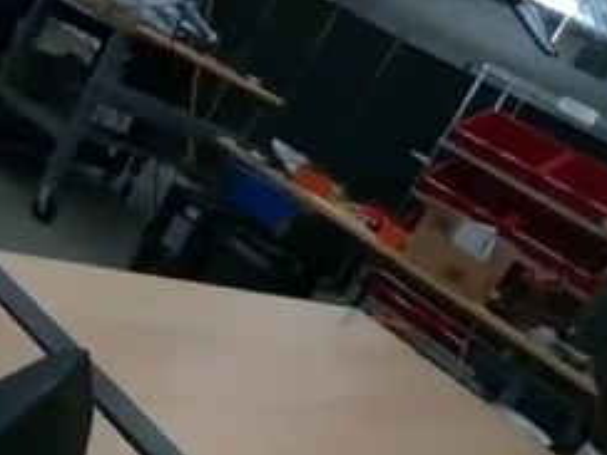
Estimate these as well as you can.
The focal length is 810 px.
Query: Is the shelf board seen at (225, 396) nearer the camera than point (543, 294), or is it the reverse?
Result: shelf board seen at (225, 396)
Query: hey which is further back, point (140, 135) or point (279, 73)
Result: point (279, 73)
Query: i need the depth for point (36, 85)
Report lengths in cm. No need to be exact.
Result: 361
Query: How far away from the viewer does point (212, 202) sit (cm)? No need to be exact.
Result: 326
